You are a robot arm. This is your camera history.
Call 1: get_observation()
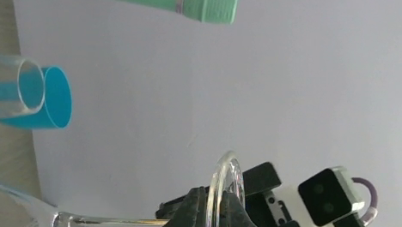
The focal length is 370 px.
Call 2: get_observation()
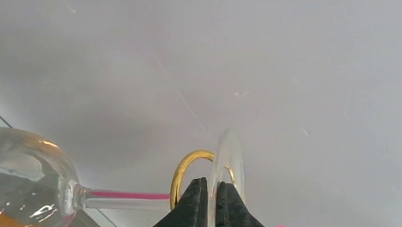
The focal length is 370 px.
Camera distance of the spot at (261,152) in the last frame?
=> 38.1cm.
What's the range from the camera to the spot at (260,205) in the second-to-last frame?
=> 31.2cm from the camera.
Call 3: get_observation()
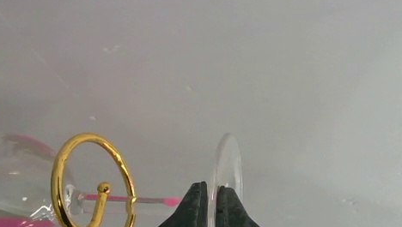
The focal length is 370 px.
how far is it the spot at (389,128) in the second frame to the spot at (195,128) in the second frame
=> approx 18.4cm
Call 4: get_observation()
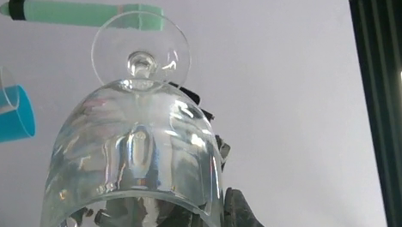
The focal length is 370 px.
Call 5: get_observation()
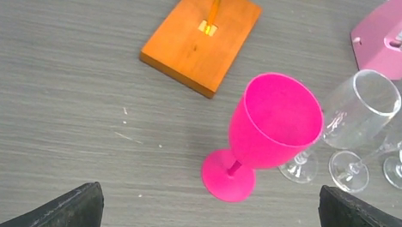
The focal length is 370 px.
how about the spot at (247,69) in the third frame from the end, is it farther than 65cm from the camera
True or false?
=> false
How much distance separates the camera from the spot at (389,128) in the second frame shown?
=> It's 32.1cm away.
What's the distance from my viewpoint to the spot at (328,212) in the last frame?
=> Looks like 13.2cm.
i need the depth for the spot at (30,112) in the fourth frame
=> It's about 61.5cm away.
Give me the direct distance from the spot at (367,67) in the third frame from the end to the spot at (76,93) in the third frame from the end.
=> Just about 25.5cm.
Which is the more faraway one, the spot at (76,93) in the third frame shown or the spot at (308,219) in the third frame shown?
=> That's the spot at (308,219) in the third frame shown.
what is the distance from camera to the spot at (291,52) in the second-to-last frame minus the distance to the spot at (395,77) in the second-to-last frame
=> Just about -152.4cm.
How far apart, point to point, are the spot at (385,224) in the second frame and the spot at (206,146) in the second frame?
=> I'd say 22.3cm.
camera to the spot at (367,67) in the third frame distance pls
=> It's 31.7cm away.
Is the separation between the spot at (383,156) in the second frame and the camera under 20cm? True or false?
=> false
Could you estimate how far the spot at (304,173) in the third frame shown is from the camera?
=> Maybe 43.7cm.
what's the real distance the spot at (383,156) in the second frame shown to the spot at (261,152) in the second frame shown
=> The distance is about 11.7cm.
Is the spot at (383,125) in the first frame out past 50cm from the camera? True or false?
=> true
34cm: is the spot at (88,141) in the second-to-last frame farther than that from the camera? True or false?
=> false
